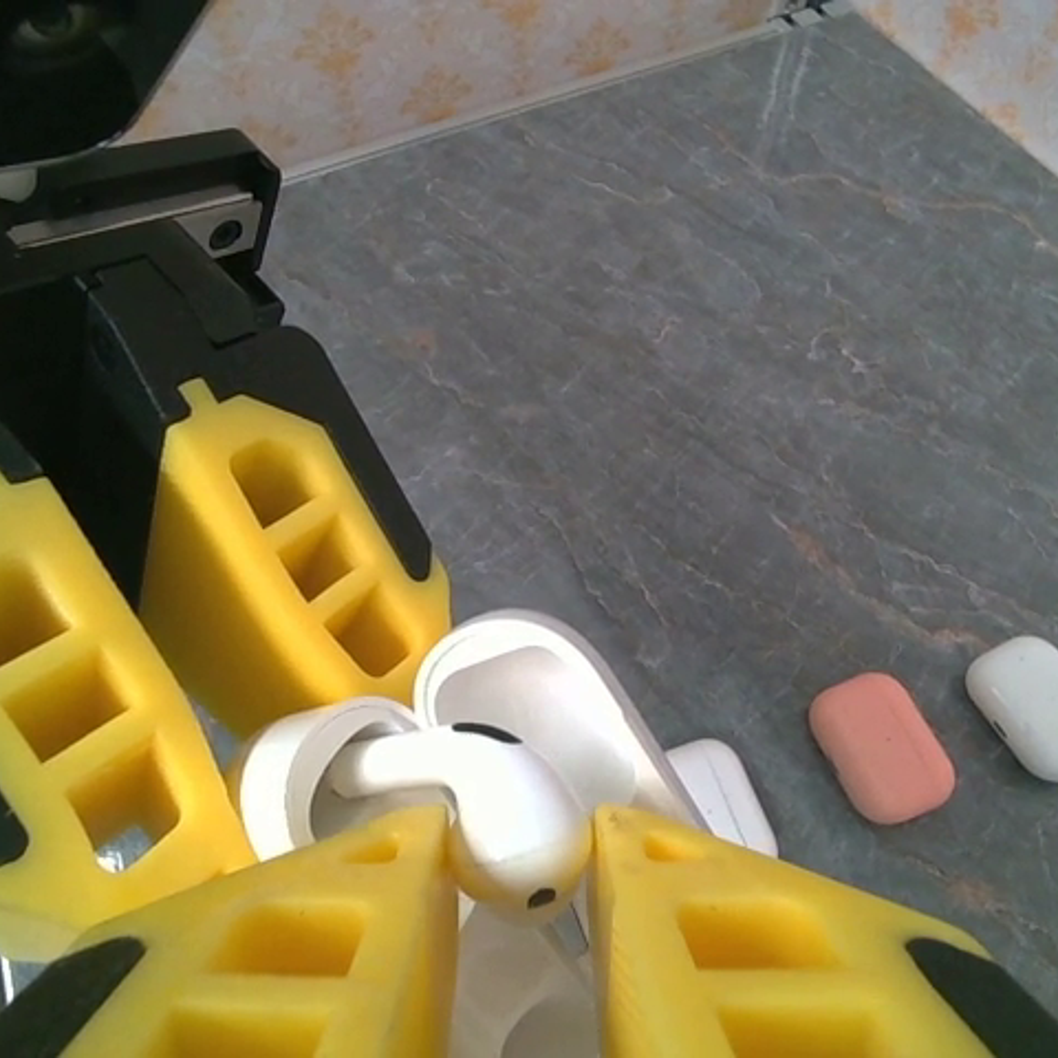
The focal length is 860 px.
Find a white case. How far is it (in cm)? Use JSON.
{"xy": [1043, 708], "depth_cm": 36.0}
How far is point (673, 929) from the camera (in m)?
0.07
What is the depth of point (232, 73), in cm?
58.7
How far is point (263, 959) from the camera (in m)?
0.07
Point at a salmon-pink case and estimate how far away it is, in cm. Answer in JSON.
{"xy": [882, 748], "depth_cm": 35.4}
